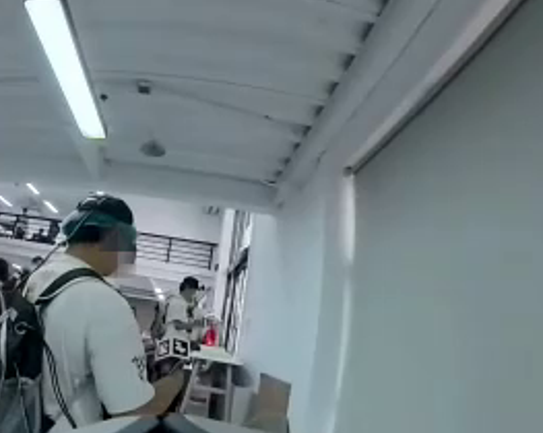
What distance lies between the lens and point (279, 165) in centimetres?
321.8

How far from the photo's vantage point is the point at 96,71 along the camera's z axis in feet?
6.34

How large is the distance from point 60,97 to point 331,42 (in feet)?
6.61

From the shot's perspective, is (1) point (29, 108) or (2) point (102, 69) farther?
(1) point (29, 108)

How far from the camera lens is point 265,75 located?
83.41 inches

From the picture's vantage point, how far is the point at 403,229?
5.897 ft

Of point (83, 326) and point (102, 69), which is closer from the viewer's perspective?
point (83, 326)

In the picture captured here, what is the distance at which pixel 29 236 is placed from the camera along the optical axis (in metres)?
3.80

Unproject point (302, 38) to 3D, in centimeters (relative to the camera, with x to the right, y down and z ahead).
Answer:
(22.5, -105.1, 183.5)

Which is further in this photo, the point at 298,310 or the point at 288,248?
the point at 288,248

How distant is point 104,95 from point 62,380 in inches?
89.88

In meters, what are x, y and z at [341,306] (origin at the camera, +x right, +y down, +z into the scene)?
(0.496, 0.595, 2.138)

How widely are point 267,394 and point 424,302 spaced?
170.4 centimetres

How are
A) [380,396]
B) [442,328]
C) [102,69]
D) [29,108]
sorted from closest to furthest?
[442,328]
[380,396]
[102,69]
[29,108]

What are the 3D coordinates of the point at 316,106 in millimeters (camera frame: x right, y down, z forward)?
(356, -818, 2401)

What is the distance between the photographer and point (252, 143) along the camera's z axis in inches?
112.94

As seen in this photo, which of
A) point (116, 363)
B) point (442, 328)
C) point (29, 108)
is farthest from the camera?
point (29, 108)

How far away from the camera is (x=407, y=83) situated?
5.574ft

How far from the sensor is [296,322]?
94.25 inches

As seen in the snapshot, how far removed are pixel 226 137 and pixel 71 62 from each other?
1.50m

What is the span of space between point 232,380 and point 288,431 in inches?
47.02

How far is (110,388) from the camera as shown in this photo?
563mm

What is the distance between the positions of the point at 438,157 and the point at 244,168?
79.14 inches
